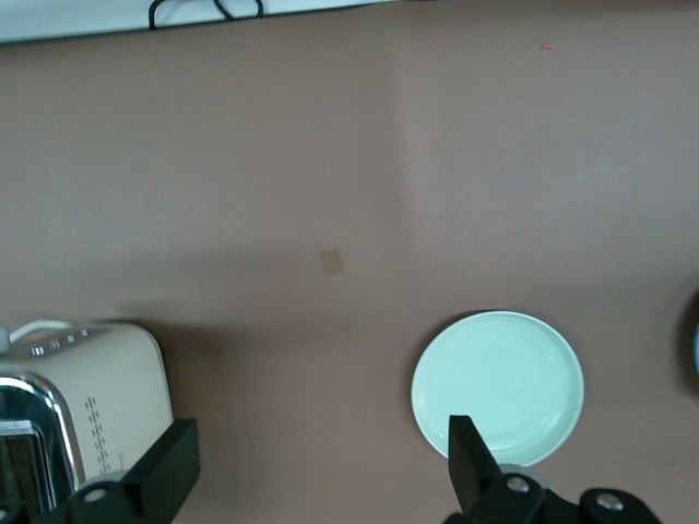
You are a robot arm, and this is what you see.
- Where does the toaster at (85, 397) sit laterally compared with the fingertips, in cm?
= 23.2 left
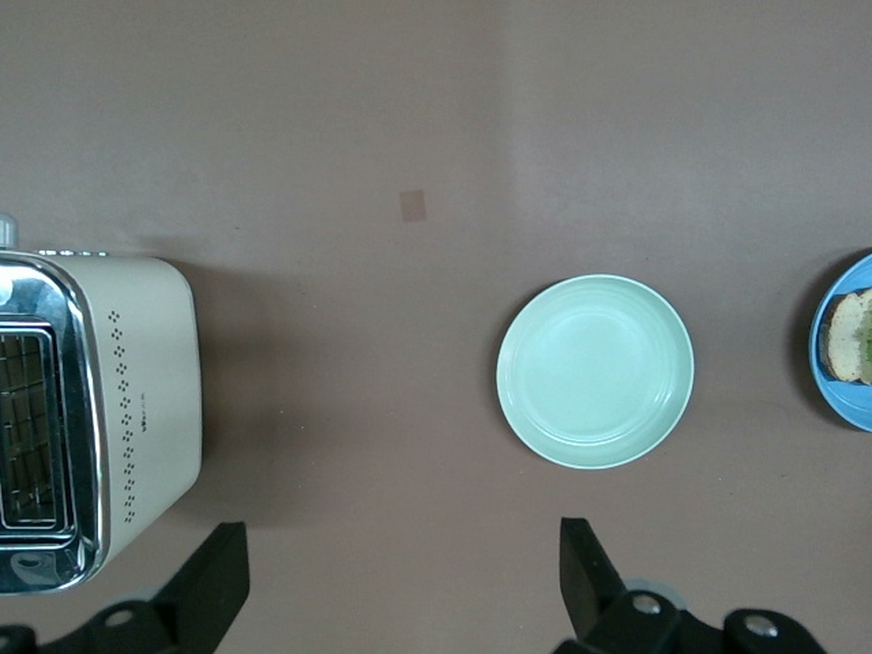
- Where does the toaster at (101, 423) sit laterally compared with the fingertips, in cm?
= 23.1 left
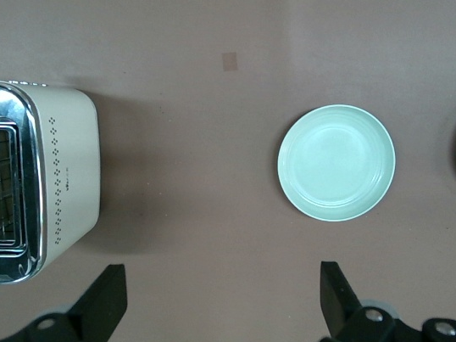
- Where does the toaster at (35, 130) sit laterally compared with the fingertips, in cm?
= 23.5 left
